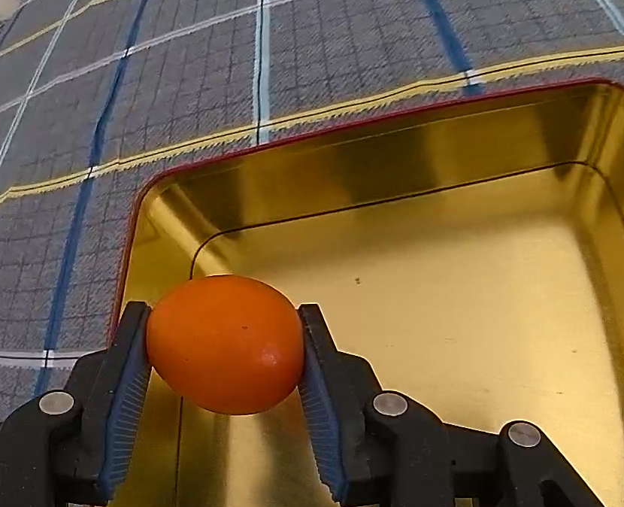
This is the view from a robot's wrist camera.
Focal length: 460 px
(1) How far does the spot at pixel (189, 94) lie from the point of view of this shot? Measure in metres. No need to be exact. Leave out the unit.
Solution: 0.24
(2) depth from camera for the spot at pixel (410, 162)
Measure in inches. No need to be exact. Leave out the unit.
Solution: 6
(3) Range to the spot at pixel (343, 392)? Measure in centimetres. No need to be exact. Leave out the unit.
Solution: 8
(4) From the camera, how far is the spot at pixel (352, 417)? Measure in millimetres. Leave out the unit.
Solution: 79
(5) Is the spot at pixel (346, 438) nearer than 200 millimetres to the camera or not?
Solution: Yep.
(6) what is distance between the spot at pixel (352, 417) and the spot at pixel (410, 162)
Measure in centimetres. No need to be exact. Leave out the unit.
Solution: 10
